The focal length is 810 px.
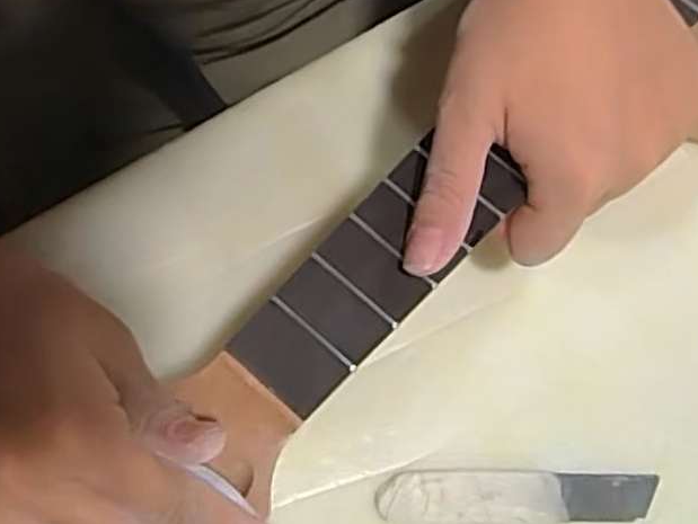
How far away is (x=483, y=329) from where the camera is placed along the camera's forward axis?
32.8cm

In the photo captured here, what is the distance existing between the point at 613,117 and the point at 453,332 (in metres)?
0.103

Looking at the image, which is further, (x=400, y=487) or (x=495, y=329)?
(x=495, y=329)

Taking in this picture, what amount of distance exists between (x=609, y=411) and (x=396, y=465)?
0.285 feet

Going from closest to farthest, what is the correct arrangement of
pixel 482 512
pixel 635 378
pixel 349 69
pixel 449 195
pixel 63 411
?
pixel 63 411, pixel 449 195, pixel 482 512, pixel 635 378, pixel 349 69

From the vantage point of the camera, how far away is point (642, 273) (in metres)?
0.345

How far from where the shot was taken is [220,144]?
35.8 centimetres

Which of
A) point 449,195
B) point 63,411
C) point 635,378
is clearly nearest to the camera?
point 63,411

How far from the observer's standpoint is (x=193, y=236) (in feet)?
1.108

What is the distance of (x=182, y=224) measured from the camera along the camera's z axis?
1.115ft

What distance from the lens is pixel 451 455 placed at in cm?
30.4

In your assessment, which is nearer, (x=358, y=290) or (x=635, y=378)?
(x=358, y=290)

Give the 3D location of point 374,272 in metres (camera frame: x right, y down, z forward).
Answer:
(0.008, 0.003, 0.265)

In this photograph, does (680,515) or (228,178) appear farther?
(228,178)

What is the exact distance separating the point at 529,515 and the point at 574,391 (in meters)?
0.053

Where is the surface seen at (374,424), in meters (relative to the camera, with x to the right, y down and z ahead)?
(0.010, 0.062, 0.307)

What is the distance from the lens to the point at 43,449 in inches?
8.64

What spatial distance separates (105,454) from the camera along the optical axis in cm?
22.4

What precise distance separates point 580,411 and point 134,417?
0.174m

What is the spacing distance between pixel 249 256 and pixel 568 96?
13.8 cm

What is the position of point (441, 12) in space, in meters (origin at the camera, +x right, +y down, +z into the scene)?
(0.043, -0.116, 0.393)

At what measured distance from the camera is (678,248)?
1.147 feet

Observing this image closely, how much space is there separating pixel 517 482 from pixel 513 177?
112 millimetres
